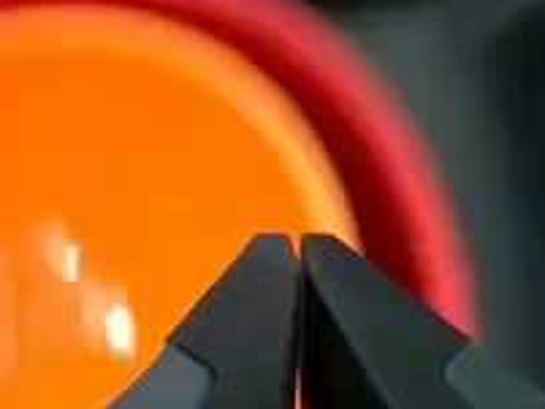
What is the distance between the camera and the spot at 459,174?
About 36.2 cm from the camera.
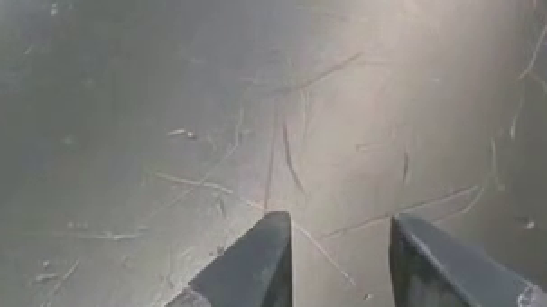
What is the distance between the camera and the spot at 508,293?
About 7.1 cm from the camera.
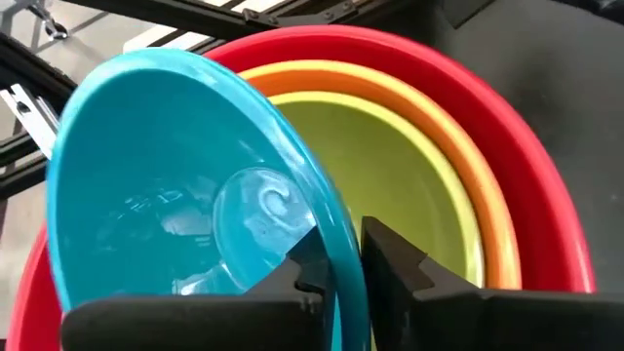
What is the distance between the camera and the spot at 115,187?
About 14.9 cm from the camera.
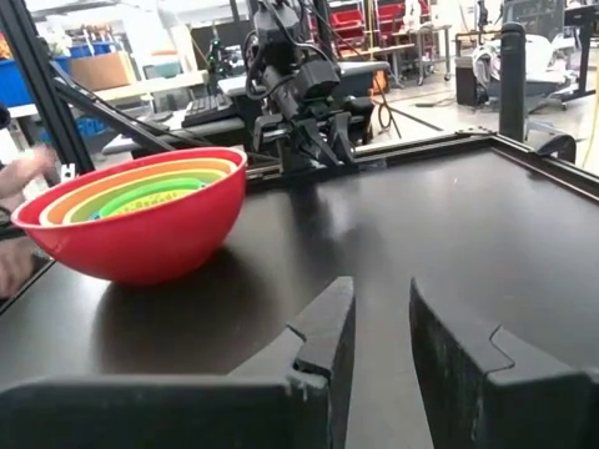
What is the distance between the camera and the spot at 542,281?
About 36.3 cm from the camera.
